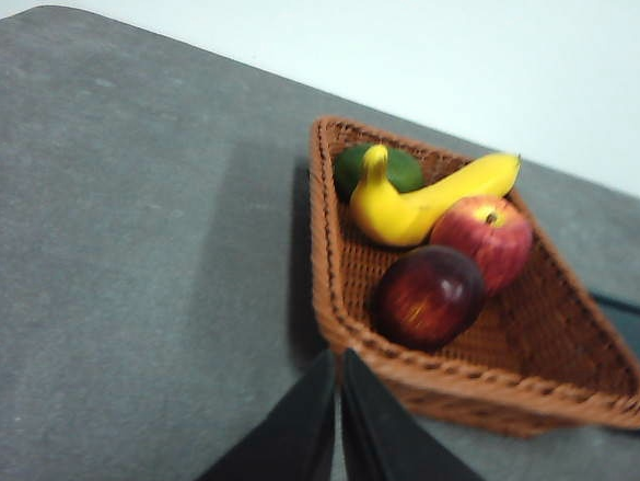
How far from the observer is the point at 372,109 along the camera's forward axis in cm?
71.2

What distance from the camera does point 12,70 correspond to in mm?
452

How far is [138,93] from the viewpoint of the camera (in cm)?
50.0

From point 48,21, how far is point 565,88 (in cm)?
66.4

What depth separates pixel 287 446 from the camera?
0.080 meters

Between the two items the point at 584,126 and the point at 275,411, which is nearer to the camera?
the point at 275,411

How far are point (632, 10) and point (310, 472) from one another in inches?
30.10

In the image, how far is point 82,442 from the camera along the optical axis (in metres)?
0.211

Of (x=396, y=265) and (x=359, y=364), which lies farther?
(x=396, y=265)

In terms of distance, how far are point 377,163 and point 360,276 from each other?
0.085 meters

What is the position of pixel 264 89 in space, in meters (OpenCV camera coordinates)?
(-0.070, -0.191, 0.633)

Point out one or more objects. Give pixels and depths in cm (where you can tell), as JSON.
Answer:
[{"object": "plum", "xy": [426, 295], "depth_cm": 28.6}, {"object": "yellow banana", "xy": [417, 206], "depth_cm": 37.5}, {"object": "green fruit", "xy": [357, 168]}, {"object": "red apple", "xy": [487, 239], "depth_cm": 33.7}, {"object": "wicker basket", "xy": [526, 391], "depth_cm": 24.8}]

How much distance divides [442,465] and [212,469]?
0.034 m

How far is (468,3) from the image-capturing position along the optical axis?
63.1 cm

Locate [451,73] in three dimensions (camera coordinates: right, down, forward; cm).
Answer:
(18.2, -23.0, 68.6)

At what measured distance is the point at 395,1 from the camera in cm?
63.0

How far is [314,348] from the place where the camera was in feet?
0.973

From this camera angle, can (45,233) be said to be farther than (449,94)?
No
